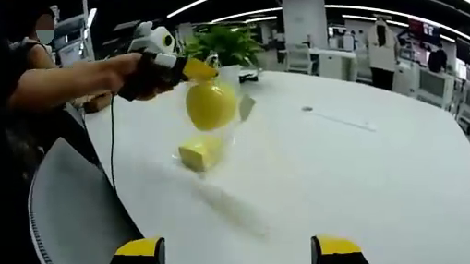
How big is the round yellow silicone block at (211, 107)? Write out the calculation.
True span ≈ 7.0 cm
Edge pixels: (211, 82), (211, 129)
Span in pixels = 129 − 82 = 47 px
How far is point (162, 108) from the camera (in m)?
0.833
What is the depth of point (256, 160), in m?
0.414
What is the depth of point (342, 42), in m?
4.114
